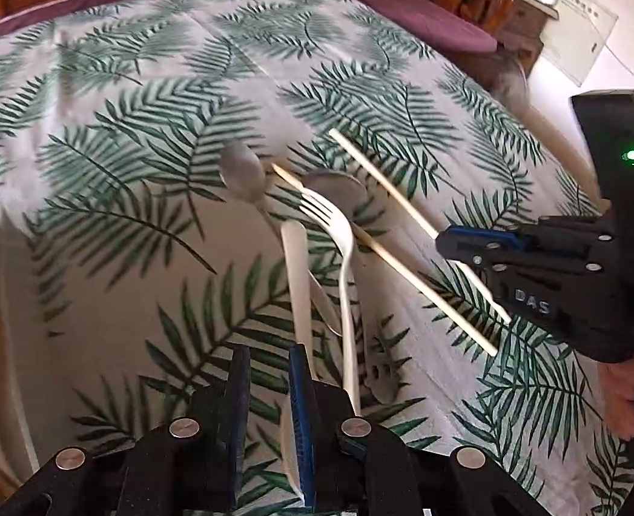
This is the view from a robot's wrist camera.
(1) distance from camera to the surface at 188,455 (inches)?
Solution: 2.8 in.
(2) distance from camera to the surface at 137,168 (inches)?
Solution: 9.1 in.
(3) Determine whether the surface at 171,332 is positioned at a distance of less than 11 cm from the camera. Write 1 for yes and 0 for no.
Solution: 0
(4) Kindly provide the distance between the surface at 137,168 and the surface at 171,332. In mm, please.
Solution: 125 mm.
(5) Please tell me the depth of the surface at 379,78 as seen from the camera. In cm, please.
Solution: 37.2 cm.
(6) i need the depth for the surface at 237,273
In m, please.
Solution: 0.202 m.
